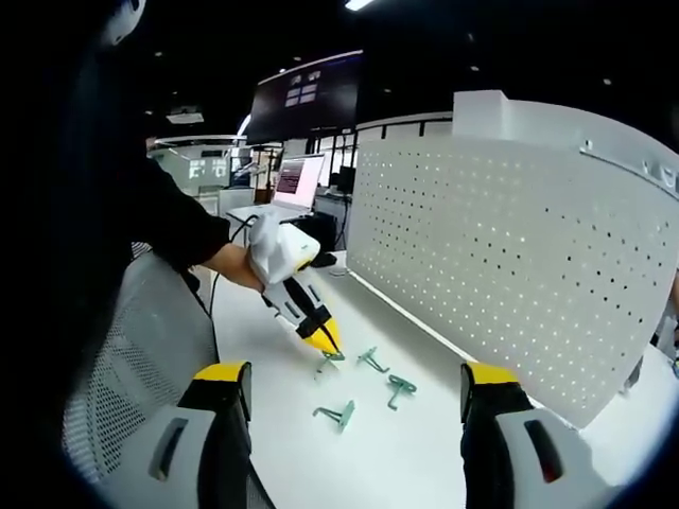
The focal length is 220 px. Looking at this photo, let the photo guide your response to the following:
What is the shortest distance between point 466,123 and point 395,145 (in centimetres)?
273.9

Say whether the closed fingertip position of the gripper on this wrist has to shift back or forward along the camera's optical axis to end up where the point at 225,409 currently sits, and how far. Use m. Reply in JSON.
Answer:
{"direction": "back", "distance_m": 0.068}

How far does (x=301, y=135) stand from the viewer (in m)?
0.740

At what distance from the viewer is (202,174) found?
4582mm

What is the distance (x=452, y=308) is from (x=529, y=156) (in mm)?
287

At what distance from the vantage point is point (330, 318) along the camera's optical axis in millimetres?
308

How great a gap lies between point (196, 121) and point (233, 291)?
19.805 ft

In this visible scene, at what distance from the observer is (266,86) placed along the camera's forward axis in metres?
0.770

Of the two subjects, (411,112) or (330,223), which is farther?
(411,112)

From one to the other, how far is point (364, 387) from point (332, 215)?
257.3 centimetres

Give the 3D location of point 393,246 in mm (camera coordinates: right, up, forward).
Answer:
(90, 29, 488)

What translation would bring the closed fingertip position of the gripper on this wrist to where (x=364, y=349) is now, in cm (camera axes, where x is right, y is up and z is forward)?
(1.0, -9.6, 23.1)

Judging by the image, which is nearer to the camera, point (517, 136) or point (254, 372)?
point (254, 372)

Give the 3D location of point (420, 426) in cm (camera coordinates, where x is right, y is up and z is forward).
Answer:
(8.7, -21.2, 21.8)

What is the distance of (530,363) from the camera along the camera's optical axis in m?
0.235

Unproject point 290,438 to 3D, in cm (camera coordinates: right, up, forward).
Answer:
(-7.0, -20.3, 18.9)

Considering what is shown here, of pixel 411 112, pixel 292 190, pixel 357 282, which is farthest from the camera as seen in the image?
pixel 411 112

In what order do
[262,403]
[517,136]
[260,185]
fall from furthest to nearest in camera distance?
1. [260,185]
2. [517,136]
3. [262,403]

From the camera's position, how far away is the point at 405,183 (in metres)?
0.435

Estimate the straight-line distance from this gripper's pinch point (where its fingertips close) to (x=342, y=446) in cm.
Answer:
16.9

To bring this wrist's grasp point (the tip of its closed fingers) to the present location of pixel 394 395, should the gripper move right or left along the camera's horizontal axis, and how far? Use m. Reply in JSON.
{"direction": "right", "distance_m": 0.046}

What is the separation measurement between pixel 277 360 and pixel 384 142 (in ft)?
1.626

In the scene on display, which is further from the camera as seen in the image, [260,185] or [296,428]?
[260,185]

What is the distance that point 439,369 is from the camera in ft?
1.051

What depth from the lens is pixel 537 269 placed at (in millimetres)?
234

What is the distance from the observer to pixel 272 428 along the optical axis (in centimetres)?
19.5

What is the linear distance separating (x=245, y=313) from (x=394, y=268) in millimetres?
328
